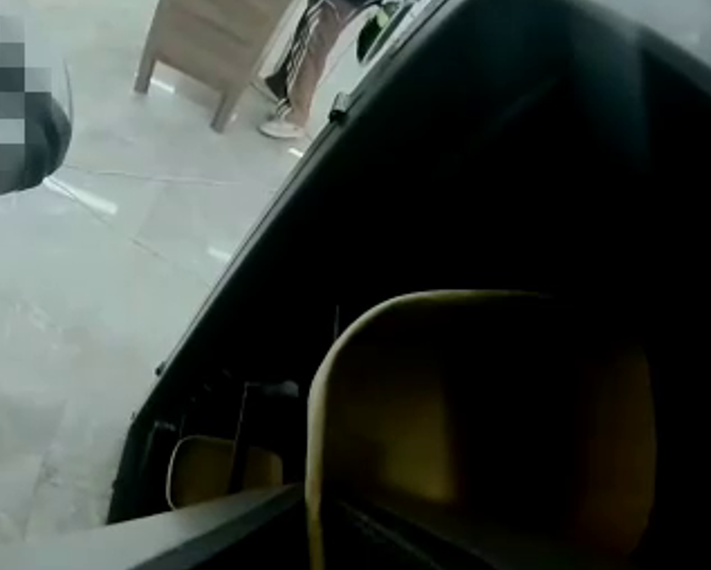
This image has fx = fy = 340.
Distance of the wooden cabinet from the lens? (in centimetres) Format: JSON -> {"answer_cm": 110.7}
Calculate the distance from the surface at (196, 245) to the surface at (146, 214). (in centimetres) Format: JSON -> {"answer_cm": 20.5}
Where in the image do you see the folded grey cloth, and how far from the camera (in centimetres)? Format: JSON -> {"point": null, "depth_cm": null}
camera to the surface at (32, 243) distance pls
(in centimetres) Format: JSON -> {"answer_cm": 74.6}
